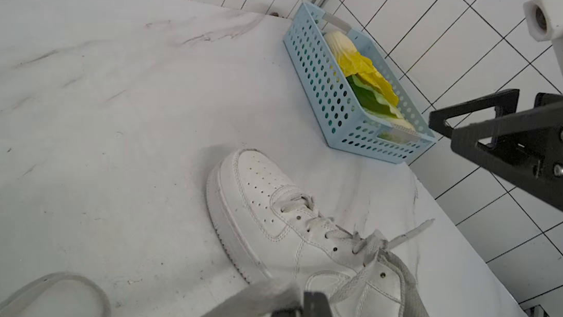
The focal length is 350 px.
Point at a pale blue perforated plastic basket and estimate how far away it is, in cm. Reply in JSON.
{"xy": [361, 134], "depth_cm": 51.9}
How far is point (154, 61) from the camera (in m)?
0.419
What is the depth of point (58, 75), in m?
0.325
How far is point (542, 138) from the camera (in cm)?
23.7
